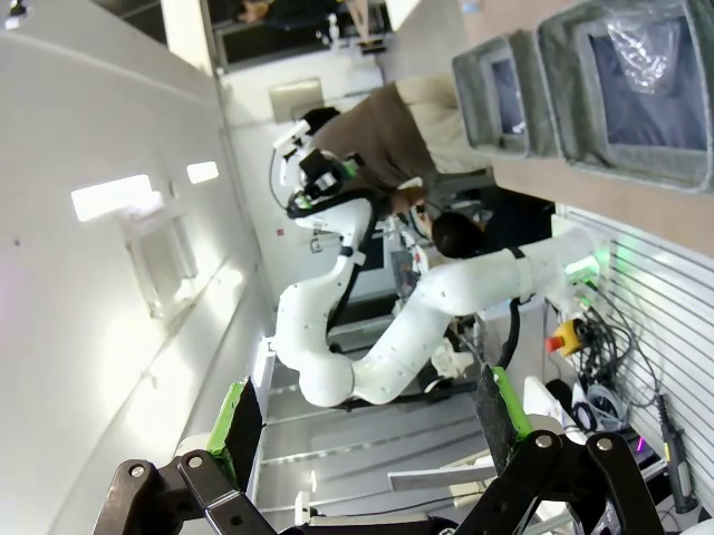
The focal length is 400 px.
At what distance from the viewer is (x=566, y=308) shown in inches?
34.20

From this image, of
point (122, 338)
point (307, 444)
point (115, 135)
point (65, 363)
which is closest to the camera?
point (65, 363)

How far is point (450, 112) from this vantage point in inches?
44.56

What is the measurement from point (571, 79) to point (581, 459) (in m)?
0.58

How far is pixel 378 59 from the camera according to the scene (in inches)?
217.20

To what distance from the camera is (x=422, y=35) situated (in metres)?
3.35

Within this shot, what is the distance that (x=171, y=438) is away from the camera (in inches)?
96.12

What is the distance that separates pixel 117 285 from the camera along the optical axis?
2269 mm

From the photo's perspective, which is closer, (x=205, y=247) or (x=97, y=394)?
(x=97, y=394)

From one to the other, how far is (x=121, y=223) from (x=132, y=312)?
0.61 meters

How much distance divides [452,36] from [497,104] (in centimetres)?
242.6

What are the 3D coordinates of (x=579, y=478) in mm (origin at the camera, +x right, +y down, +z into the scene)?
(56, 50, 83)

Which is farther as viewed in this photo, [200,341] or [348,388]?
[200,341]

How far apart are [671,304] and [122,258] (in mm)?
2790

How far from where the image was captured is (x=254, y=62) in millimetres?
5536

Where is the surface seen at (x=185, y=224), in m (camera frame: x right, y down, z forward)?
(-1.620, -0.513, 3.629)

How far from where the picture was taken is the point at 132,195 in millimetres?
2623
